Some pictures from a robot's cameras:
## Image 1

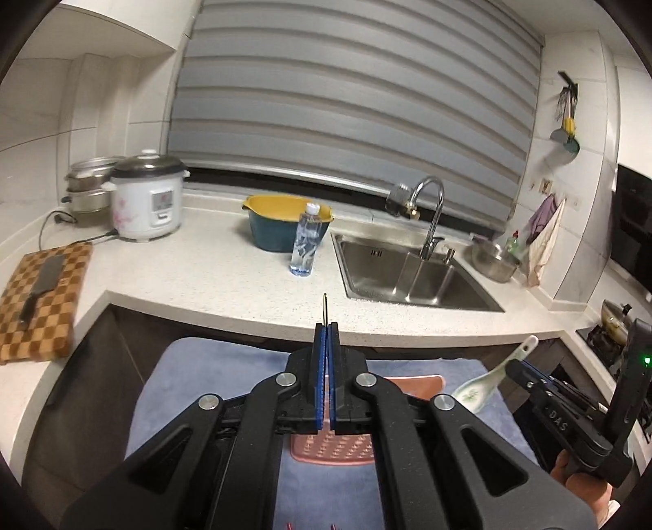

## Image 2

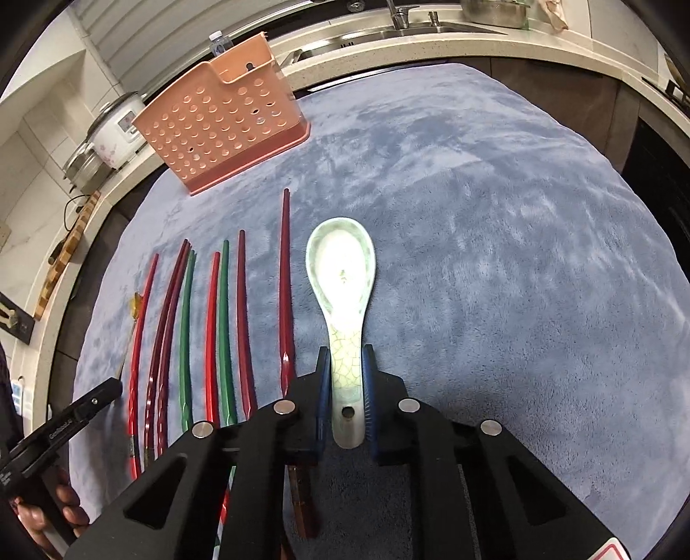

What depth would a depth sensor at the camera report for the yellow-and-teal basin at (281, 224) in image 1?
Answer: 64 centimetres
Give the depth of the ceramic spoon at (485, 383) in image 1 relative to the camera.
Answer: 21 centimetres
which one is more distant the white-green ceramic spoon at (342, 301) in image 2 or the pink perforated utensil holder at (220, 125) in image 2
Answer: the pink perforated utensil holder
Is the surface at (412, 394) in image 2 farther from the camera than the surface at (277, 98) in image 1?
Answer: no
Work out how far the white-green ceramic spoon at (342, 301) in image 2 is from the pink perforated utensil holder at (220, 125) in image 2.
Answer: 25 centimetres
